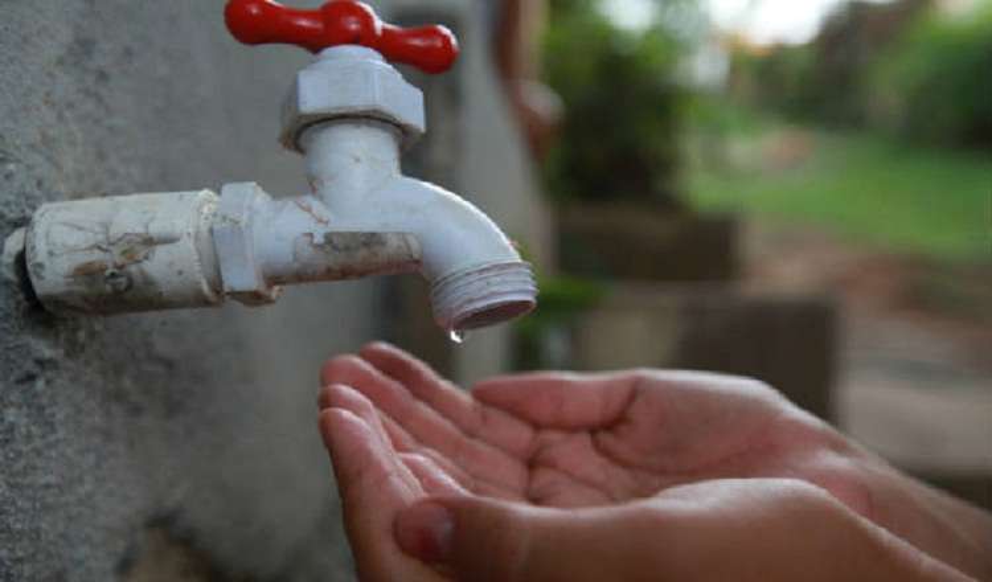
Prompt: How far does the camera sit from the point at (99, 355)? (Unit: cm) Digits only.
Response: 30.8

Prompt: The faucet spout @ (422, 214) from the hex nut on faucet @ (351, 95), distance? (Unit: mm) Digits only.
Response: 34

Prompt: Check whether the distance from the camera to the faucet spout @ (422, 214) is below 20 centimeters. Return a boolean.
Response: False

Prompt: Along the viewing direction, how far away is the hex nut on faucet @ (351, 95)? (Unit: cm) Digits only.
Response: 27.9

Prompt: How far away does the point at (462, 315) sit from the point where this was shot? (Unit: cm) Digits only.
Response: 27.4

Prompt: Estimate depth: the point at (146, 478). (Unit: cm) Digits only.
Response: 32.8

